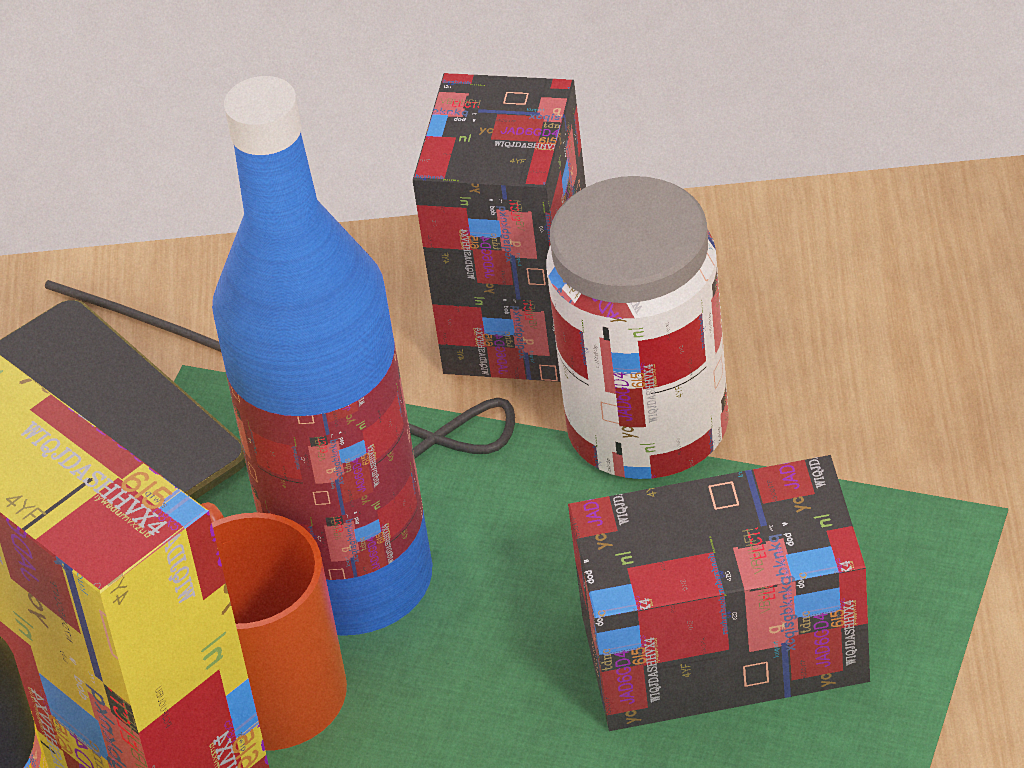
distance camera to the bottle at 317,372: 5 feet
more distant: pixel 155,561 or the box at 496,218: the box at 496,218
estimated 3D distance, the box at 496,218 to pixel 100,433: 1 foot
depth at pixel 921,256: 6 feet
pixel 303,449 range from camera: 5 feet
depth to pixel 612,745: 5 feet
